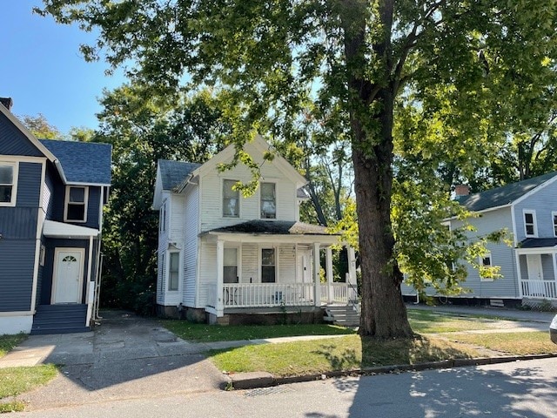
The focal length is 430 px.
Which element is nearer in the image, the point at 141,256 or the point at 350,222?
the point at 350,222

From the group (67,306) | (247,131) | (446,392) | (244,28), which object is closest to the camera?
(446,392)

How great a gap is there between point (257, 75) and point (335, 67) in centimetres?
199

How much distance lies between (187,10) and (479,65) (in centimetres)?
762

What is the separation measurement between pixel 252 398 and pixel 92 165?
1582 centimetres

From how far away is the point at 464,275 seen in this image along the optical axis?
9891 mm

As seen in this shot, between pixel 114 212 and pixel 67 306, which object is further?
pixel 114 212

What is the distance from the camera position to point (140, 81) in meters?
12.1

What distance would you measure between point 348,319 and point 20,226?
12.1 metres

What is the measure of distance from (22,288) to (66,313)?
1.88 metres

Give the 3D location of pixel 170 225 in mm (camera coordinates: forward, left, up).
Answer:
(20328, 5127, -803)

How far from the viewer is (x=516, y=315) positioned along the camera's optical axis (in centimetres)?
1992

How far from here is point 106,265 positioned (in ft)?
97.1

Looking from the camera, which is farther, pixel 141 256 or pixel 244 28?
pixel 141 256

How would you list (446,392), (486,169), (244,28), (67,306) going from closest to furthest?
(446,392) → (244,28) → (67,306) → (486,169)

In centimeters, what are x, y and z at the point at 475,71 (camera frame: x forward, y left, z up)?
(994, -456, 317)

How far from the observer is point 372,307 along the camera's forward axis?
10.7 meters

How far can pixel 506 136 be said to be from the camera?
11711 millimetres

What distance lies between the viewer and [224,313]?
51.2 feet

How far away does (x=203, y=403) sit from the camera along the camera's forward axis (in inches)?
250

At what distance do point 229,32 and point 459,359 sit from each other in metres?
8.86

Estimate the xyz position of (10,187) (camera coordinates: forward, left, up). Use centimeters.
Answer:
(1473, 917, 73)

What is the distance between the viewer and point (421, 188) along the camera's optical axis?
11.2m
